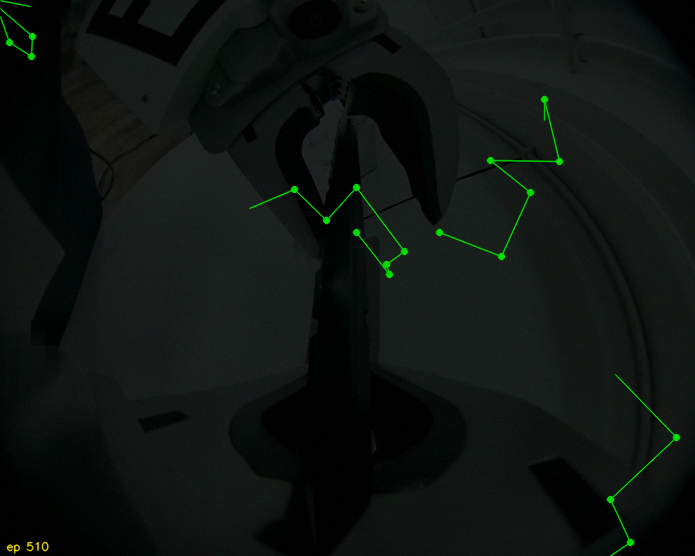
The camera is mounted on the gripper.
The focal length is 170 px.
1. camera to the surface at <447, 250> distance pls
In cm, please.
61.7cm
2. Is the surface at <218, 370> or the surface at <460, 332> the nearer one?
the surface at <218, 370>
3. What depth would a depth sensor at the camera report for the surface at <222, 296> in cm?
35.1cm
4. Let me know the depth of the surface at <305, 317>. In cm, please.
52.0cm
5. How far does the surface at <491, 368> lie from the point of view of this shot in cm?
36.9cm
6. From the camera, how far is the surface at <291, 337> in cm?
46.5cm
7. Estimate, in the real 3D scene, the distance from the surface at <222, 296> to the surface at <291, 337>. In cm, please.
21.5cm
